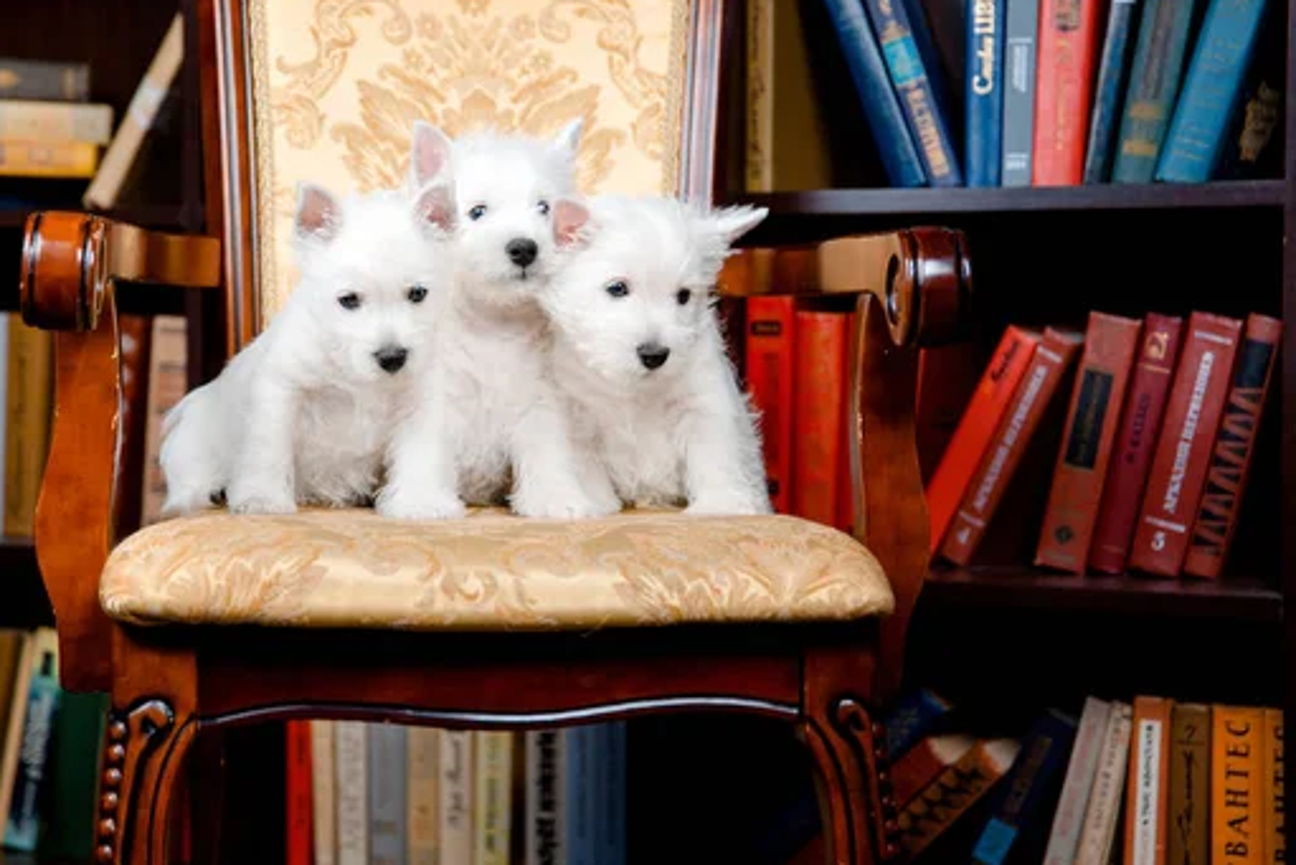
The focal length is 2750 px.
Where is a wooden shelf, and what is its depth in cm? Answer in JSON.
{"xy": [1023, 196], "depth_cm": 215.0}
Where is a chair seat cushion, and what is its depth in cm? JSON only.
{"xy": [490, 569], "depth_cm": 165.8}
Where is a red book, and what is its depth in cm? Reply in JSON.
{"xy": [1233, 447], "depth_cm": 214.2}
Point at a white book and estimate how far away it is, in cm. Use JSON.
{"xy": [353, 800], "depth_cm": 235.5}
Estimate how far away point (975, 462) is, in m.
2.202
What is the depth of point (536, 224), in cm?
187.1
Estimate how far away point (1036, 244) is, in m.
2.383
